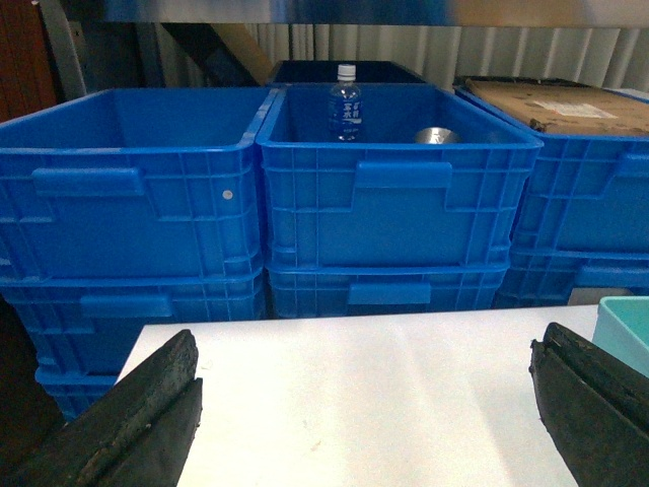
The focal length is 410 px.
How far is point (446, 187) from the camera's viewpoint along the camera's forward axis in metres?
0.448

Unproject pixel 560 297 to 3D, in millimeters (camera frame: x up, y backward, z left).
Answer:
(-62, -590, -331)

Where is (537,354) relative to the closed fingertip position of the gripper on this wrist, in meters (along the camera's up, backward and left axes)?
(-0.002, -0.002, -0.043)

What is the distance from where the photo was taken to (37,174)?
39.9 centimetres

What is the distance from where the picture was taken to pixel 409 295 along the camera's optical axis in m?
0.516

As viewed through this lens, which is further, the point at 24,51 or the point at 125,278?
the point at 24,51

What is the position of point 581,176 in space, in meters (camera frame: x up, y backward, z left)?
(0.098, -0.501, -0.308)

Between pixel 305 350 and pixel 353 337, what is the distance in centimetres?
5.9

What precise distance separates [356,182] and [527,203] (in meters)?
0.244

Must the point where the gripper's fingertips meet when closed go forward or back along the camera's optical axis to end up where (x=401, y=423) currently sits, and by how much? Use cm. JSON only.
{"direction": "forward", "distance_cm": 28.0}

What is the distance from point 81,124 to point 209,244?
363 mm

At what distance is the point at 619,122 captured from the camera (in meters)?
0.592

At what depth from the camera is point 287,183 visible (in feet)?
1.481

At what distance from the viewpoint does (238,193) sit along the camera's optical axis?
1.419 ft

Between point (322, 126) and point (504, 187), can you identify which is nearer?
point (504, 187)

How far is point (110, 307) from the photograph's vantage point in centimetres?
48.4

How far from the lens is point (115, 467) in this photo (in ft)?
0.224

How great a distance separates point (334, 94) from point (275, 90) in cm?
10.4

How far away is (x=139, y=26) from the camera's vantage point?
0.941 metres

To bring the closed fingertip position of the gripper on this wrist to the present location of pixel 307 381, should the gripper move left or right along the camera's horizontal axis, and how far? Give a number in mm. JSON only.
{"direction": "left", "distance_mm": 33}

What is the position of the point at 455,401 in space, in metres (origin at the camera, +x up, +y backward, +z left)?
(-0.145, -0.404, -0.122)

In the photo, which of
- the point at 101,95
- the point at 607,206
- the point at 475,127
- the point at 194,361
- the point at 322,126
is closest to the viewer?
the point at 194,361

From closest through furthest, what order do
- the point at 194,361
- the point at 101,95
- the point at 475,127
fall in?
1. the point at 194,361
2. the point at 475,127
3. the point at 101,95

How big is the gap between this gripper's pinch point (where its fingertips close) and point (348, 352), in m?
0.370

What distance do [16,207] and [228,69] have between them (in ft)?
2.879

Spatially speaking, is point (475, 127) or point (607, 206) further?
point (475, 127)

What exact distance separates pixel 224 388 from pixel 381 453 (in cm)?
16.8
